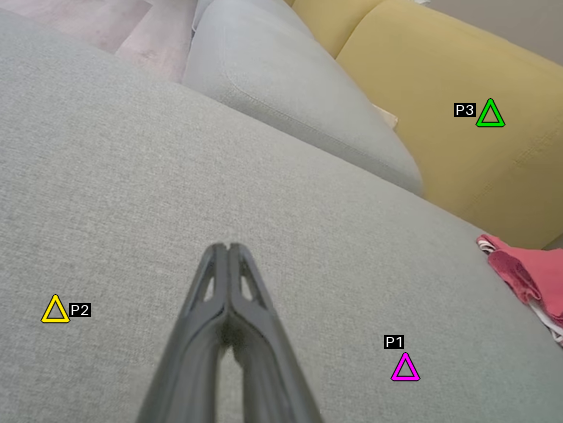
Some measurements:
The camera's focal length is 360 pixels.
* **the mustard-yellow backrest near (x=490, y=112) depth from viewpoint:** 881 millimeters
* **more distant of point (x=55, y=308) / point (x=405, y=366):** Point (x=405, y=366)
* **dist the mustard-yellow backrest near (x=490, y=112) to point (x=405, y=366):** 794 millimeters
